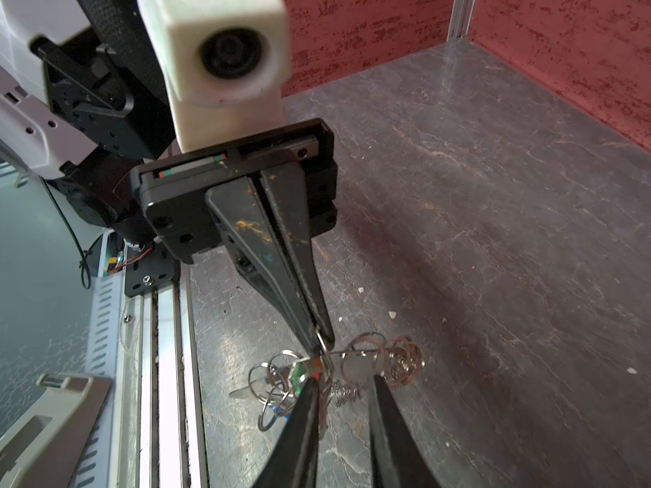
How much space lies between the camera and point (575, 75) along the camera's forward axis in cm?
47.8

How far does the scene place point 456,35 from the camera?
681 millimetres

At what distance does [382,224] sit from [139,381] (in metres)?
0.352

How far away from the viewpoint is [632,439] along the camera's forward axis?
0.782 ft

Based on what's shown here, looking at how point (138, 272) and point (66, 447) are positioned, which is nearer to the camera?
point (66, 447)

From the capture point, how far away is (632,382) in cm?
25.9

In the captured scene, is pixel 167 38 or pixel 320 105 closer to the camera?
pixel 167 38

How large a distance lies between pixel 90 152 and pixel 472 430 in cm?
48.2

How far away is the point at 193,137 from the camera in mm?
135

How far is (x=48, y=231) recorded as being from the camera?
1.591 feet

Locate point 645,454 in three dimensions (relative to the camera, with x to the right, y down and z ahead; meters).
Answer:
(0.284, 0.174, 0.232)

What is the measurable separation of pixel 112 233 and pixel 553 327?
0.628 metres

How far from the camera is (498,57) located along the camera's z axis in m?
0.584

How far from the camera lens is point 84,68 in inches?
7.52

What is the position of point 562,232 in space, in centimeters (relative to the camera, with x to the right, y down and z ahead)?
(31.8, -1.4, 34.9)

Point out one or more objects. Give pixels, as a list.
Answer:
- silver key [355,367]
- green tag [298,373]

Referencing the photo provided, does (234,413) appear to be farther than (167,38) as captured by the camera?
Yes

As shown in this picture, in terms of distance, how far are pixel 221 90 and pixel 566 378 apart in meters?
0.375
